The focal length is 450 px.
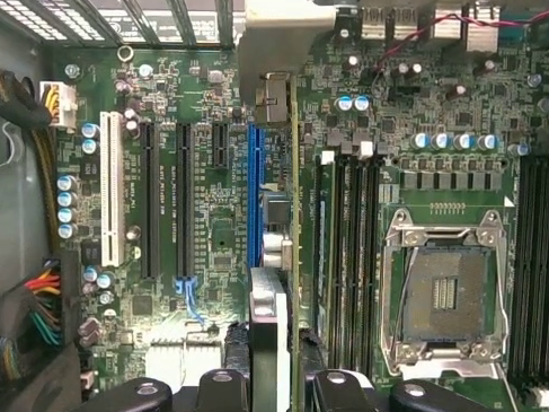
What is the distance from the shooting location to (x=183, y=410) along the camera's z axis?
9.7 cm

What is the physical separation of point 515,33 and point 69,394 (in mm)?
318

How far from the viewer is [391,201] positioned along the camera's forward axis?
26.9cm

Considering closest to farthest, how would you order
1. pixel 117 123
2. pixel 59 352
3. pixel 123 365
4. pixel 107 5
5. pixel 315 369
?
pixel 315 369 → pixel 107 5 → pixel 59 352 → pixel 117 123 → pixel 123 365

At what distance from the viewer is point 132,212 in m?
0.256

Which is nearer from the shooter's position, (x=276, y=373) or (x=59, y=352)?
(x=276, y=373)

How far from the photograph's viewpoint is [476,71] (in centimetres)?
26.5

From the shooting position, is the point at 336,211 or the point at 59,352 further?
the point at 336,211

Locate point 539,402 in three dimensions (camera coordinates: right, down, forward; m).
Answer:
(0.158, 0.117, 0.271)

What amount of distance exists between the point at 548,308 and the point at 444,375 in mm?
77

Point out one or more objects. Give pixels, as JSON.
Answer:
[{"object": "gpu", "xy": [271, 303]}]

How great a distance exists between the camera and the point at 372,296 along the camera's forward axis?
0.889 ft

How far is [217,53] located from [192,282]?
133mm

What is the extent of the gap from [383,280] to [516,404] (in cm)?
11.9

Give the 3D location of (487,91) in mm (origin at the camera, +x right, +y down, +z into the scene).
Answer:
(127, -68, 270)

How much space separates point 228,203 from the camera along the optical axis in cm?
26.1

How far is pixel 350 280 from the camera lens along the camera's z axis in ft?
0.882

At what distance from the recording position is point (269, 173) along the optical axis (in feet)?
0.854
